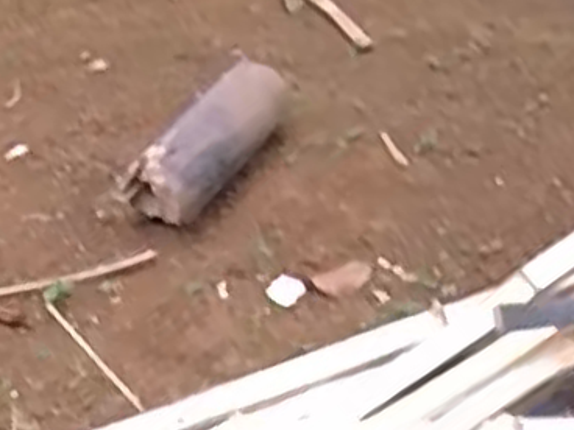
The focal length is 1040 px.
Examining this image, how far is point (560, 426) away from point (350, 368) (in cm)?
24.5

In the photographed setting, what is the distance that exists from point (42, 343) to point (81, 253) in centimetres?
17.0

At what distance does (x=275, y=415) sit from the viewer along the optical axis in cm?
108.2

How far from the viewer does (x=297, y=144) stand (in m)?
1.538

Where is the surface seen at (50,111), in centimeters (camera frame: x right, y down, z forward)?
(-36.3, -16.0, 158.9)

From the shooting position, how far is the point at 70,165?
1473 millimetres

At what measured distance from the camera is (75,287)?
4.186ft

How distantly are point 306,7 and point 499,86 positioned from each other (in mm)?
386

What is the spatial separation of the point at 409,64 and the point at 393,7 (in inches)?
8.64

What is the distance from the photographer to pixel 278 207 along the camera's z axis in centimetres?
142.2

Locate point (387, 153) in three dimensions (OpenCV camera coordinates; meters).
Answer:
(0.142, -0.087, 1.545)

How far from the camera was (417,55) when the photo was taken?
177.1cm

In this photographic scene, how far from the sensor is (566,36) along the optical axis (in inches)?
76.06

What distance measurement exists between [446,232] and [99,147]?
0.512 m

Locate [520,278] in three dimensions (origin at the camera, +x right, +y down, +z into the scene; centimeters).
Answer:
(27.0, 7.5, 126.3)

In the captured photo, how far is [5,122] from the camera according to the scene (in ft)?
5.118

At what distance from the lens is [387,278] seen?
4.443 feet

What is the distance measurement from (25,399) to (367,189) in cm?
59.0
